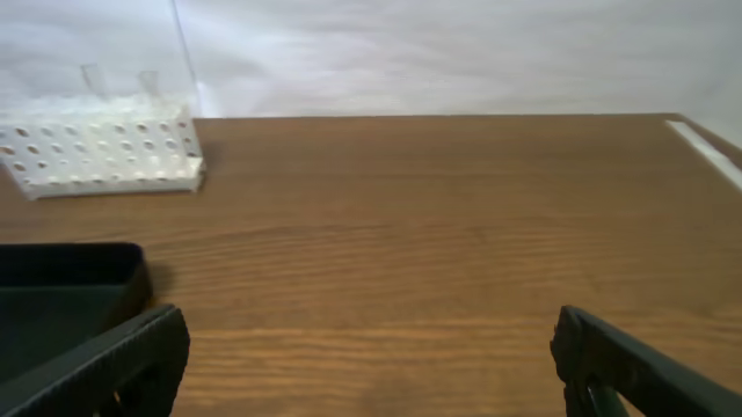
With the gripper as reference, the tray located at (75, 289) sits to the left.
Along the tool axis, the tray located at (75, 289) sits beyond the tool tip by 0.141 metres.
